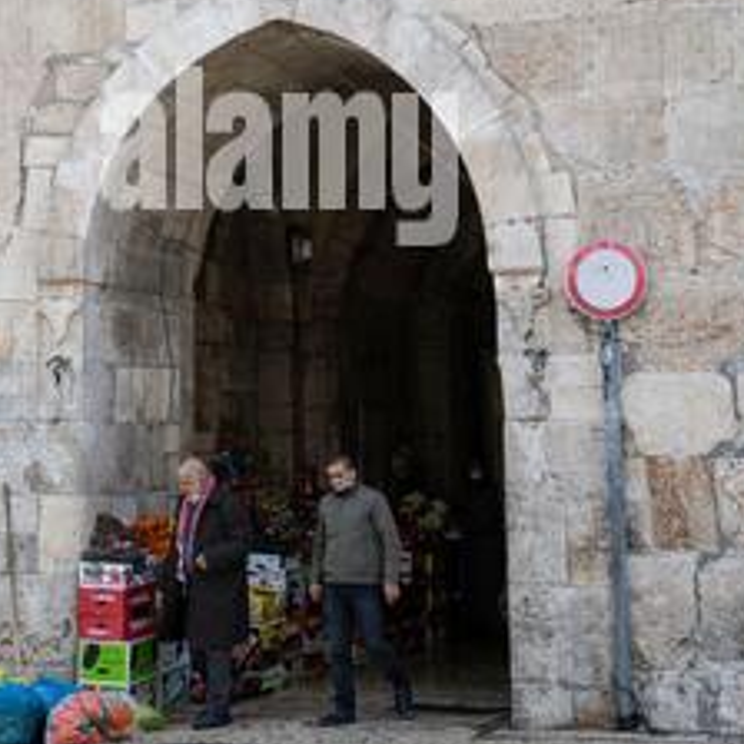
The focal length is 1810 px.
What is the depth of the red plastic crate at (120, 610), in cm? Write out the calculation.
Edges: (76, 613), (156, 613)
True size: about 34.9 cm
Apparent size = 156 - 76 = 80 px
Distance from the camera = focal length * true size / apparent size = 1810 * 34.9 / 80 = 789.6 cm
